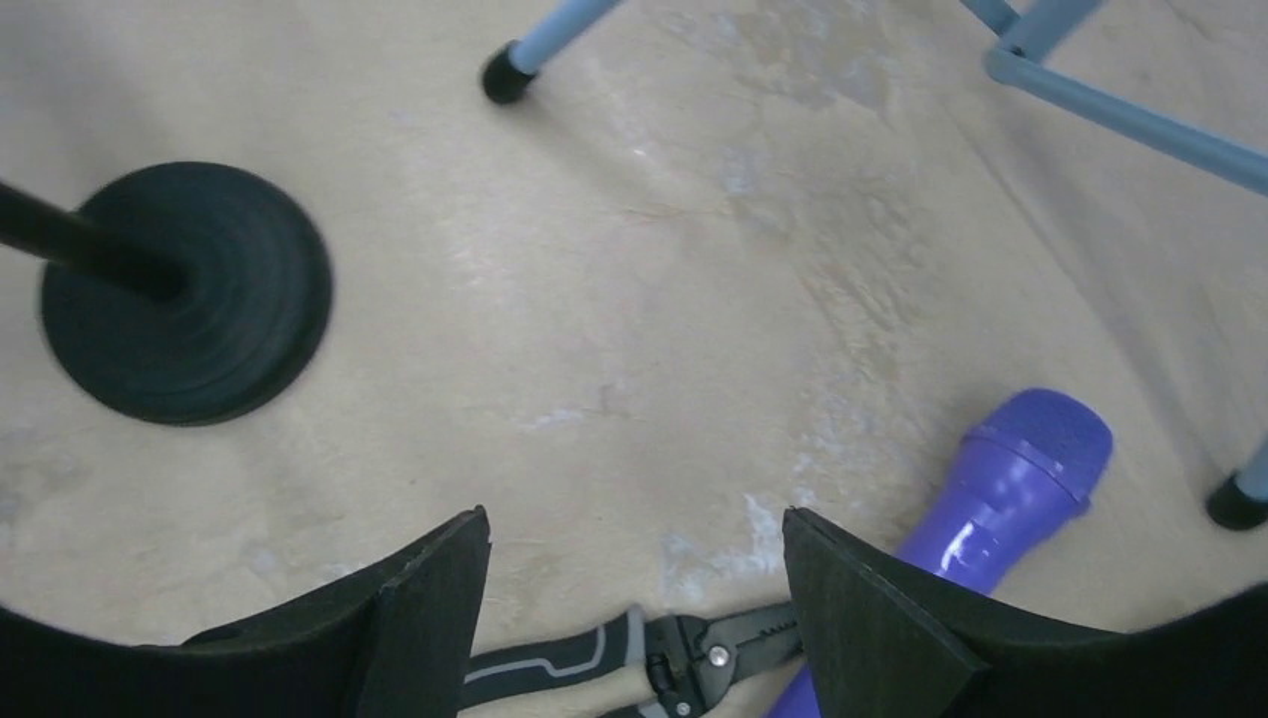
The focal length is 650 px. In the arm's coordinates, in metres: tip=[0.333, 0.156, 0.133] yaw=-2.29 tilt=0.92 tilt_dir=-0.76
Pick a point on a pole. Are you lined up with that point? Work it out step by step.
Pole: pixel (45, 232)
Spot straight below the gripper: (619, 508)
Error right in the picture ≈ -0.175 m
Error up in the picture ≈ 0.085 m
Picture right, in the arm's axes = (cos(yaw), sin(yaw)) = (cos(-2.29), sin(-2.29)) = (-0.659, -0.752)
Picture up, in the arm's axes = (-sin(yaw), cos(yaw)) = (0.752, -0.659)
Move = error right · picture right + error up · picture up = -0.175 · (-0.659, -0.752) + 0.085 · (0.752, -0.659) = (0.179, 0.076) m
New position = tip + move = (0.333, 0.156) + (0.179, 0.076) = (0.512, 0.232) m
Length of the move = √(0.179² + 0.076²) = 0.194 m
Lined up (within 0.02 m)? 0.194 ≥ 0.02, so no
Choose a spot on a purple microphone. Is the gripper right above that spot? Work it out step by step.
Purple microphone: pixel (1032, 456)
Spot straight below the gripper: (619, 508)
Error right in the picture ≈ 0.148 m
Error up in the picture ≈ 0.018 m
Picture right, in the arm's axes = (cos(yaw), sin(yaw)) = (cos(-2.29), sin(-2.29)) = (-0.659, -0.752)
Picture up, in the arm's axes = (-sin(yaw), cos(yaw)) = (0.752, -0.659)
Move = error right · picture right + error up · picture up = 0.148 · (-0.659, -0.752) + 0.018 · (0.752, -0.659) = (-0.084, -0.123) m
New position = tip + move = (0.333, 0.156) + (-0.084, -0.123) = (0.249, 0.033) m
Length of the move = √((-0.084)² + (-0.123)²) = 0.149 m
Lined up (within 0.02 m)? 0.149 ≥ 0.02, so no
